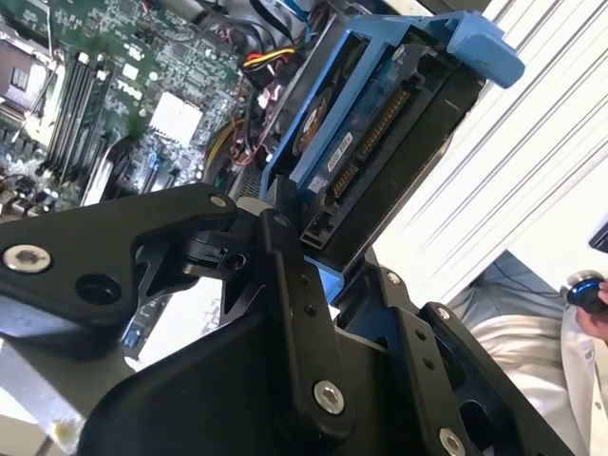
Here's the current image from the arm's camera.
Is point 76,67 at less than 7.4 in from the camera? no
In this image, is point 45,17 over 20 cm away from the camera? yes
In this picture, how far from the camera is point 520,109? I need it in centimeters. 42.2 cm
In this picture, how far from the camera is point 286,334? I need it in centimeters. 7.3 cm
